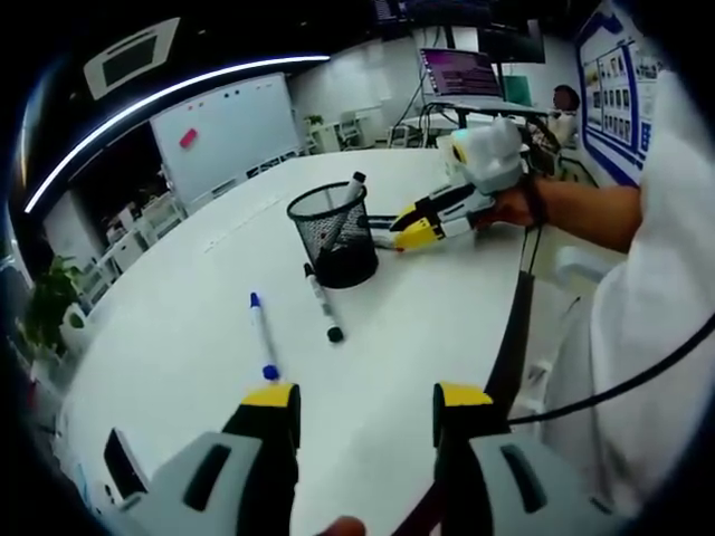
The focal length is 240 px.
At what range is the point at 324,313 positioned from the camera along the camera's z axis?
0.755ft

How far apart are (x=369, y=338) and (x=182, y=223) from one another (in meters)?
1.07

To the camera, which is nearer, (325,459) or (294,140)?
(325,459)

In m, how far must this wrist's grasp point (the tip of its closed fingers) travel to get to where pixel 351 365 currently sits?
0.08

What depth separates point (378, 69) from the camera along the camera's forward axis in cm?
331.7

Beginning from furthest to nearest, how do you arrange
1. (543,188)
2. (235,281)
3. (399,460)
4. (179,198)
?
1. (179,198)
2. (235,281)
3. (543,188)
4. (399,460)

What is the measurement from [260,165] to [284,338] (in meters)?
1.37

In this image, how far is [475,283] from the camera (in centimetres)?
23.5

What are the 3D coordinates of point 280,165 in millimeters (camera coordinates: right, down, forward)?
(-457, -561, 1097)

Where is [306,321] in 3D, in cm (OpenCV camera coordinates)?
(-6.5, 5.3, 24.4)

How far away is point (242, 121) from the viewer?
1.04 metres

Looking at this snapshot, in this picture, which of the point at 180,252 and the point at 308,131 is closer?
the point at 180,252

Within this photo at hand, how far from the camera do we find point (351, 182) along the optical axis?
235mm

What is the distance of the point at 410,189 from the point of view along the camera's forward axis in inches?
18.21

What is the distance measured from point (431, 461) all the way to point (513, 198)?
11.37 inches

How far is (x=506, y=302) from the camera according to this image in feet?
0.68

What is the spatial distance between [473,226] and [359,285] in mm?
153

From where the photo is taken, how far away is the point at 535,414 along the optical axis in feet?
0.55

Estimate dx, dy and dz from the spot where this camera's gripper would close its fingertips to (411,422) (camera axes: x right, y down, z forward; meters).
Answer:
(0.035, 0.061, 0.021)

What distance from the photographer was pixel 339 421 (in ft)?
0.51

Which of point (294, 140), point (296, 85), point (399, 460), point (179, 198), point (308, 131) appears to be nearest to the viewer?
point (399, 460)

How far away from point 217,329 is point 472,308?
307 millimetres

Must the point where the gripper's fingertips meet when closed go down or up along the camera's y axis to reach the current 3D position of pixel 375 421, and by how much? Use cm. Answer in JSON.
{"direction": "down", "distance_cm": 6.2}

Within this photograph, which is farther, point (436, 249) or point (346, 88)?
point (346, 88)

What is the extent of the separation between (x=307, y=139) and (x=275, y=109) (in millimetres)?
2732

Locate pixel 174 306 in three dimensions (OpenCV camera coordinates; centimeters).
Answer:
(-35.6, 6.4, 32.3)

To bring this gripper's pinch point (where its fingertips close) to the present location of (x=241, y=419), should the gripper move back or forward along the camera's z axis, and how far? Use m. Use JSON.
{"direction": "back", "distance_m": 0.055}
